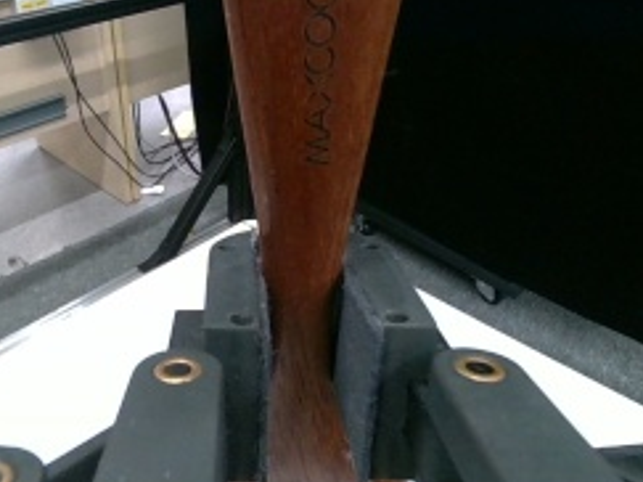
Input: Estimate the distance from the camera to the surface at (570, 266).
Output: Estimated at 1151 millimetres.
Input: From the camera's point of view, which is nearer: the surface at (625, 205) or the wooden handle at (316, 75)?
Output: The wooden handle at (316, 75) is closer to the camera.
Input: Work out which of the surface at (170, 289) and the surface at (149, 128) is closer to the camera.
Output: The surface at (170, 289) is the nearer one.
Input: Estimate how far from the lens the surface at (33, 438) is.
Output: Around 416 millimetres.
